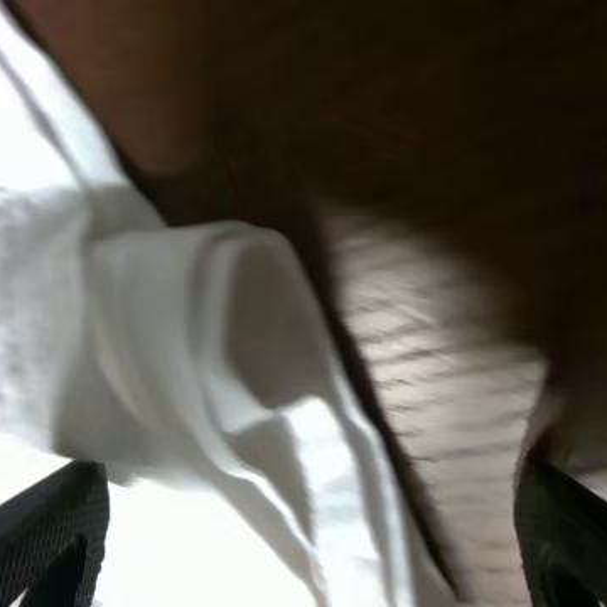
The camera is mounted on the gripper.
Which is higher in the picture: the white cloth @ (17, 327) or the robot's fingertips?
the white cloth @ (17, 327)
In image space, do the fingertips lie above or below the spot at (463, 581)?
above
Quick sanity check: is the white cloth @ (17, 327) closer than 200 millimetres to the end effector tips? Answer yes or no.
yes
